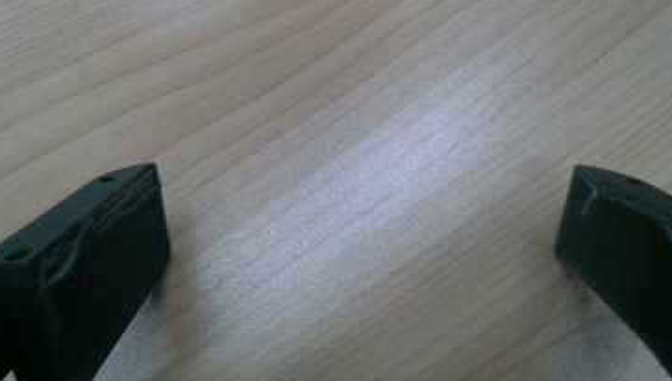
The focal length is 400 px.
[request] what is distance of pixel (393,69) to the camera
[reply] Estimated at 4.7 in.
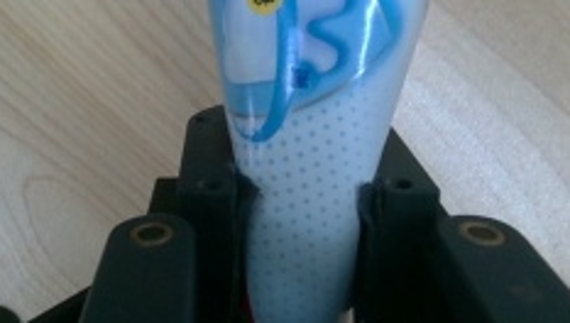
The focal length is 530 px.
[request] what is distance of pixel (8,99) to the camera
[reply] Estimated at 6.6 in.
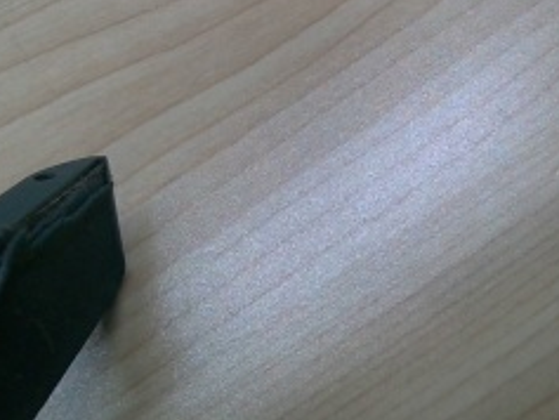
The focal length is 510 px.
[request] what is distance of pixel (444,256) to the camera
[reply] Estimated at 3.9 in.
